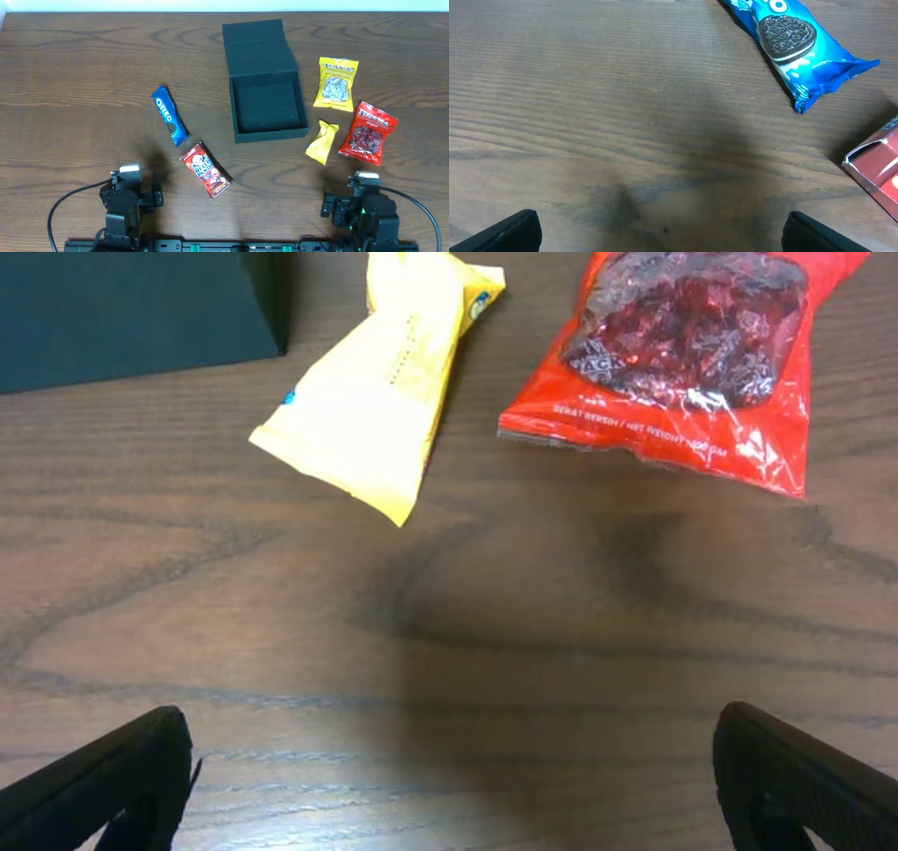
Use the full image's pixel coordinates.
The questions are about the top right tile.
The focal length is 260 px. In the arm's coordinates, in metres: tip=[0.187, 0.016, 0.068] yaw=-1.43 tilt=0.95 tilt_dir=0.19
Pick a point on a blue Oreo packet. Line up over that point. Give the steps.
Blue Oreo packet: pixel (785, 38)
Spot straight below the gripper: (664, 245)
Error right in the picture ≈ 0.090 m
Error up in the picture ≈ 0.135 m
Picture right, in the arm's axes = (cos(yaw), sin(yaw)) = (cos(-1.43), sin(-1.43)) = (0.140, -0.990)
Picture up, in the arm's axes = (-sin(yaw), cos(yaw)) = (0.990, 0.140)
Move = error right × picture right + error up × picture up = 0.090 × (0.140, -0.990) + 0.135 × (0.990, 0.140) = (0.146, -0.070) m
Target = tip + move = (0.187, 0.016) + (0.146, -0.070) = (0.333, -0.054) m
Distance to move = √(0.146² + (-0.070)²) = 0.162 m
Lined up before the move (within 0.02 m)? 0.162 ≥ 0.02, so no
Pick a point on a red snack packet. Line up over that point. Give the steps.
Red snack packet: pixel (893, 172)
Spot straight below the gripper: (664, 245)
Error right in the picture ≈ 0.126 m
Error up in the picture ≈ 0.034 m
Picture right, in the arm's axes = (cos(yaw), sin(yaw)) = (cos(-1.43), sin(-1.43)) = (0.140, -0.990)
Picture up, in the arm's axes = (-sin(yaw), cos(yaw)) = (0.990, 0.140)
Move = error right × picture right + error up × picture up = 0.126 × (0.140, -0.990) + 0.034 × (0.990, 0.140) = (0.051, -0.120) m
Target = tip + move = (0.187, 0.016) + (0.051, -0.120) = (0.238, -0.104) m
Distance to move = √(0.051² + (-0.120)²) = 0.130 m
Lined up before the move (within 0.02 m)? 0.130 ≥ 0.02, so no
